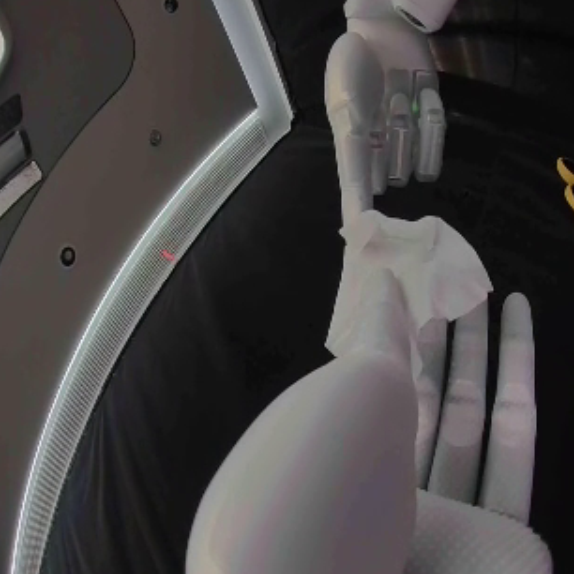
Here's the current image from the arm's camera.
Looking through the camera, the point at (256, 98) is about 129.8 centimetres away.
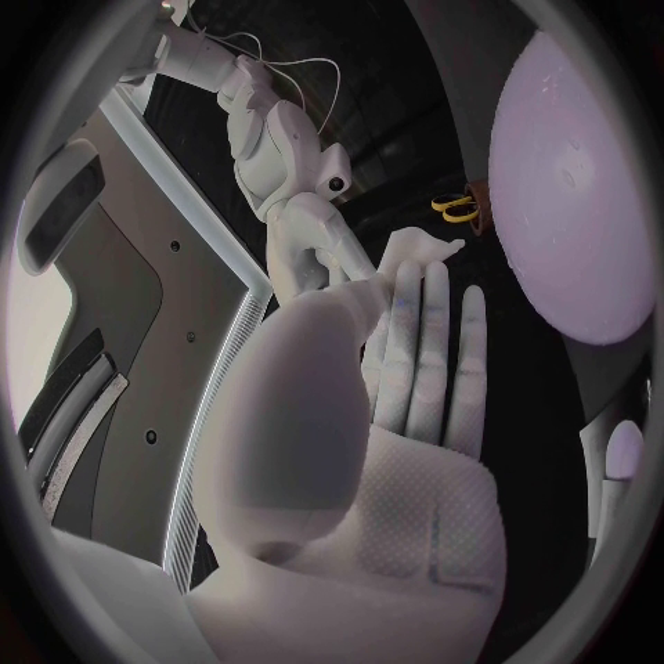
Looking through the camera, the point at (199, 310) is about 112.2 centimetres away.
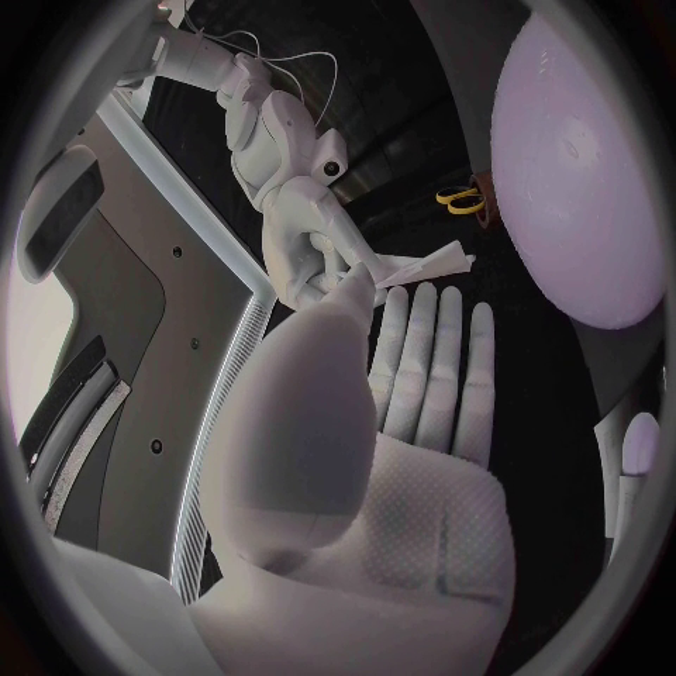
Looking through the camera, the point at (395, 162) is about 81.7 centimetres away.
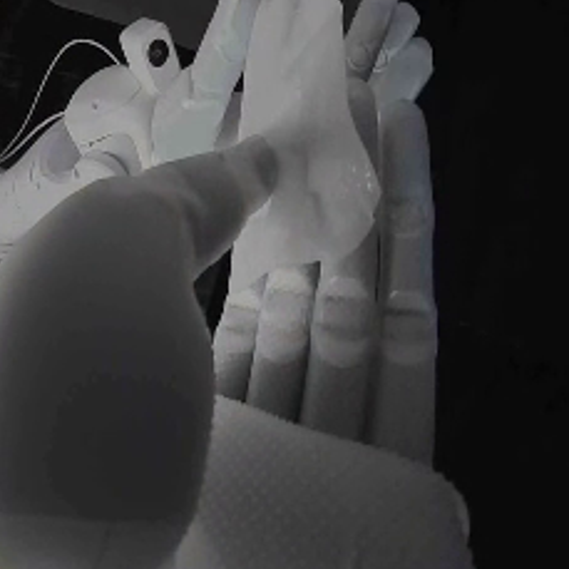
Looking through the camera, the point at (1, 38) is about 78.6 centimetres away.
